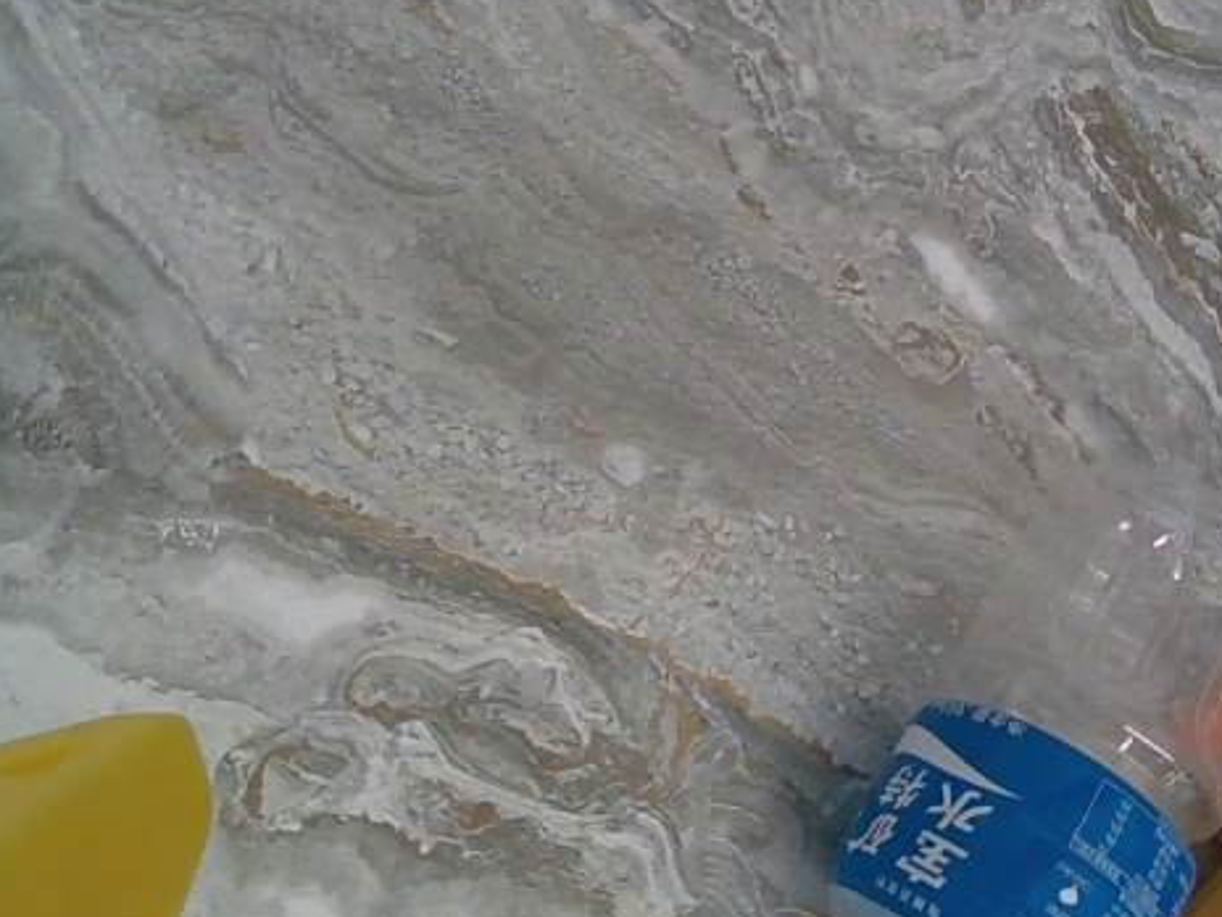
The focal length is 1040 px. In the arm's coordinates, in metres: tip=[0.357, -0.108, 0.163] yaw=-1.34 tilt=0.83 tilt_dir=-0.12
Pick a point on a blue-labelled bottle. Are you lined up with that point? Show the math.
Blue-labelled bottle: at (1015, 873)
Spot straight below the gripper: (482, 750)
Offset right in the image ≈ 0.092 m
Offset up in the image ≈ -0.022 m
Image right, in the arm's axes = (cos(yaw), sin(yaw)) = (cos(-1.34), sin(-1.34)) = (0.229, -0.973)
Image up, in the arm's axes = (-sin(yaw), cos(yaw)) = (0.973, 0.229)
Move = offset right · image right + offset up · image up = 0.092 · (0.229, -0.973) + (-0.022) · (0.973, 0.229) = (0.000, -0.095) m
Target = tip + move = (0.357, -0.108) + (0.000, -0.095) = (0.357, -0.203) m
Length of the move = √(0.000² + (-0.095)²) = 0.095 m
Lined up (within 0.02 m)? 0.095 ≥ 0.02, so no
